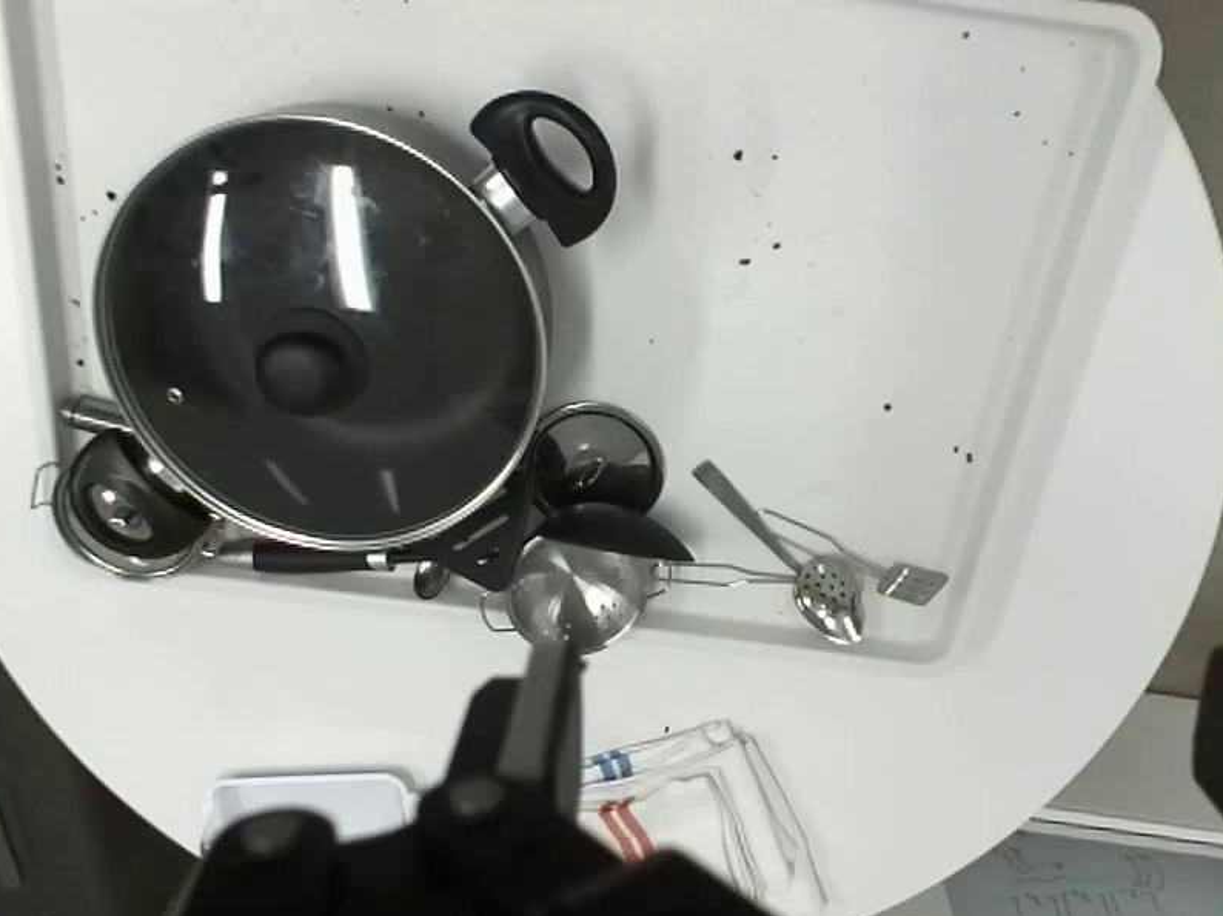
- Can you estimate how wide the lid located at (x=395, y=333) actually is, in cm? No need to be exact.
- 24 cm
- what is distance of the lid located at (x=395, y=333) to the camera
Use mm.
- 662 mm
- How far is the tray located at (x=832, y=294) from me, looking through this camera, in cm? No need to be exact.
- 71 cm
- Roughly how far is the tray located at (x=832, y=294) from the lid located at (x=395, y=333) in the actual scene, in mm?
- 271 mm
